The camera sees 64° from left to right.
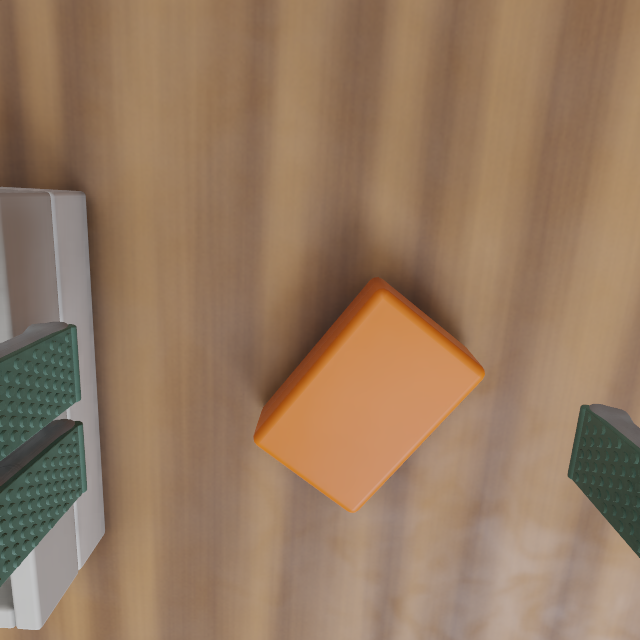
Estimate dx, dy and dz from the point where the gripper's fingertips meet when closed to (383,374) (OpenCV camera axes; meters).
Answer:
(0.025, -0.012, 0.043)

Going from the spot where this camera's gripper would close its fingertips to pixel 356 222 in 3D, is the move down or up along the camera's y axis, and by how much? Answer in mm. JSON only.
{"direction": "up", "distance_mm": 80}

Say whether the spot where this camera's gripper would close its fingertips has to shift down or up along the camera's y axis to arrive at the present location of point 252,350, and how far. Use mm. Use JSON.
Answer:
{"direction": "up", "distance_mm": 20}

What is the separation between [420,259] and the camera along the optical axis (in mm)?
238

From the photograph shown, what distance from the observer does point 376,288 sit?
8.40 inches

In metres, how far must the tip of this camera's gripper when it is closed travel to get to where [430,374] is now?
0.063

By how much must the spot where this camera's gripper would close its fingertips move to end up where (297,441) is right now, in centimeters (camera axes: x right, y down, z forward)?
(-1.2, 1.8, 5.2)

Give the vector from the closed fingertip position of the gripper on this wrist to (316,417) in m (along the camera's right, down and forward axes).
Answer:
(-0.004, 0.007, 0.049)

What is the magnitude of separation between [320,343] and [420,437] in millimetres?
61

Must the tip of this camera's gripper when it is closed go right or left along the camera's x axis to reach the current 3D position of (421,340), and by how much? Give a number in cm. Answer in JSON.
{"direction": "right", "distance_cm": 4.0}

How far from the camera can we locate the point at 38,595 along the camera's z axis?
0.699 ft

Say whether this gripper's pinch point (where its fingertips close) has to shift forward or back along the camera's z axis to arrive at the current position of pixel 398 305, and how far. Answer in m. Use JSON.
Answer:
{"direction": "forward", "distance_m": 0.036}

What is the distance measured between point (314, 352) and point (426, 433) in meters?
0.061

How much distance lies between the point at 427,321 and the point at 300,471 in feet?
0.283

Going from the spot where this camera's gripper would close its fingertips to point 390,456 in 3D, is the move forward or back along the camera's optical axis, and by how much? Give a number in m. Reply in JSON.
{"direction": "forward", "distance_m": 0.052}

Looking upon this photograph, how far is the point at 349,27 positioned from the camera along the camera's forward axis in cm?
21.5

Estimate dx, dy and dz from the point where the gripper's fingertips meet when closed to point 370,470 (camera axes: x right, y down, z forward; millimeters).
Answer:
(20, 31, 54)

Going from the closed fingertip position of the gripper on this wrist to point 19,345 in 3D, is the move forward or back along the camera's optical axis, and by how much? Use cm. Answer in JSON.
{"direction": "back", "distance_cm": 3.1}

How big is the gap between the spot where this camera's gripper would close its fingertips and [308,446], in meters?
0.056

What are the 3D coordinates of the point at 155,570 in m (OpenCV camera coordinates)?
(-0.091, 0.139, 0.284)
